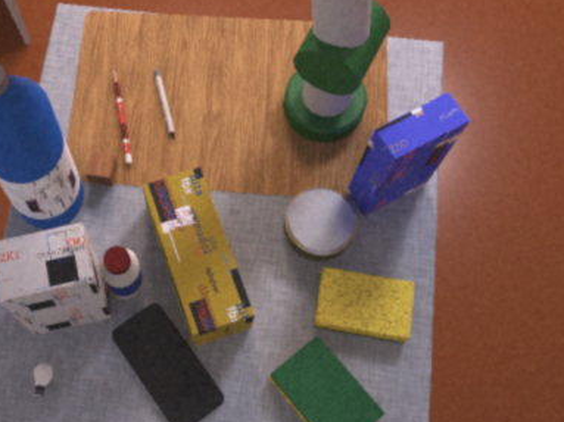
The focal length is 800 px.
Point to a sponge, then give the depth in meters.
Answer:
(326, 396), 0.913 meters

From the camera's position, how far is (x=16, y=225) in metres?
0.971

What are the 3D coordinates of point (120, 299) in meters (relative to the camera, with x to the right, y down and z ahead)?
(-0.194, 0.107, 0.953)

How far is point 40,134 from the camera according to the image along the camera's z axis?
0.762 metres

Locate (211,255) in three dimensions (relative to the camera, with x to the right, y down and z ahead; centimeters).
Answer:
(-8.0, 5.0, 90.6)

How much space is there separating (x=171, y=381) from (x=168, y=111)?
34.7cm

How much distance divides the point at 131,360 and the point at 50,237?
0.205 m

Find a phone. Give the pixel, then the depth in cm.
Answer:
(168, 368), 92.3 cm

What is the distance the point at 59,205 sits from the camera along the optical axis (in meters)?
0.917

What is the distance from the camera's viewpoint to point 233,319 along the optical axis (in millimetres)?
884

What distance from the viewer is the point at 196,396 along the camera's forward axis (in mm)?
915

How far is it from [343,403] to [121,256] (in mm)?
294

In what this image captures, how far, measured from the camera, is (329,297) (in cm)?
95.2

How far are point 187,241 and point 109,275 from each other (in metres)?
0.096

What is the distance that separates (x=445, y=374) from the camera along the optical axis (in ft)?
5.576

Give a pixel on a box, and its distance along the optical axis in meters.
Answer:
(50,278), 0.778 meters

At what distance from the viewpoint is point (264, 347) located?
3.116 feet
